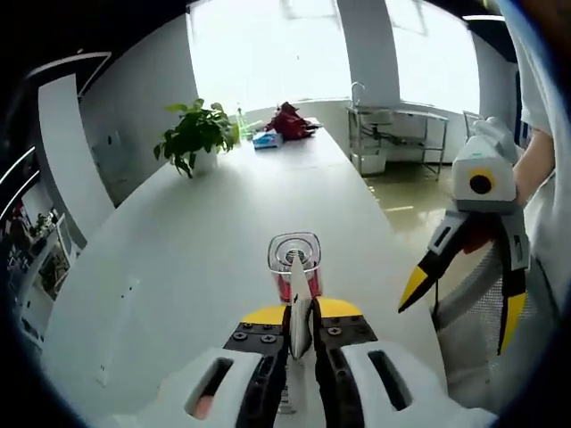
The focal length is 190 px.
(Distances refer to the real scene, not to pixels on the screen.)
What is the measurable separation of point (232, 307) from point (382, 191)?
6.443 ft

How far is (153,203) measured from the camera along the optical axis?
0.645 meters

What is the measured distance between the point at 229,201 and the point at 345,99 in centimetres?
198.3

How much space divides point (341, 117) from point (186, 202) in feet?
6.453

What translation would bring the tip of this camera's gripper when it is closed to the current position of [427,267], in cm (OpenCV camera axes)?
(14.4, 0.5, 2.5)

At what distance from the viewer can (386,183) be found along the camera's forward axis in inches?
77.53

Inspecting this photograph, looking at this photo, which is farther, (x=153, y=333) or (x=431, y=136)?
(x=431, y=136)

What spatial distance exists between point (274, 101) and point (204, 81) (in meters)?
0.903

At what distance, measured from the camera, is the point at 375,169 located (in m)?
1.986

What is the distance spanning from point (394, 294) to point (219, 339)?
27.8cm

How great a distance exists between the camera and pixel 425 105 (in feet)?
5.466

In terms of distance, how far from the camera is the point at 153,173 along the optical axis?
2.207m

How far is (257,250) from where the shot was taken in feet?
1.217

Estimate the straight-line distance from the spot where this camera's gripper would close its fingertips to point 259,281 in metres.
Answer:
0.202

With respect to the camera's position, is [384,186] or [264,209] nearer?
[264,209]

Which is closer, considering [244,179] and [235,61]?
[244,179]

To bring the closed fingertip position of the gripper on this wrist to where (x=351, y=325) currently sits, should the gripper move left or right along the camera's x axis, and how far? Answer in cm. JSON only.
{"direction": "right", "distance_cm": 3.0}

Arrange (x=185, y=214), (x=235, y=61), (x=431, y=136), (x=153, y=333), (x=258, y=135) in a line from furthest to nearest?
(x=431, y=136), (x=235, y=61), (x=258, y=135), (x=185, y=214), (x=153, y=333)

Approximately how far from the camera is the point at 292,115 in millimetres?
971

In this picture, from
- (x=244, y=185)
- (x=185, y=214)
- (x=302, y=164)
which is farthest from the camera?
(x=302, y=164)

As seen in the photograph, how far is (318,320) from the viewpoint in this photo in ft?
0.262

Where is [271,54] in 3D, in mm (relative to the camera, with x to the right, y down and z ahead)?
(-196, -1777, 1547)

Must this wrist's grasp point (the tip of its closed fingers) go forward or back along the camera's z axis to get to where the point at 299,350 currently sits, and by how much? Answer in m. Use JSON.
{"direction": "back", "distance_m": 0.045}

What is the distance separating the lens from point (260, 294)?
0.940 feet

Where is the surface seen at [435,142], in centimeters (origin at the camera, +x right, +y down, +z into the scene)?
(206.8, -101.2, 192.3)

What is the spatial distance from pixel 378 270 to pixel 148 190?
1.057 meters

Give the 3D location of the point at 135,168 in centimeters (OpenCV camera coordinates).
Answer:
(-235.9, -70.2, 211.4)
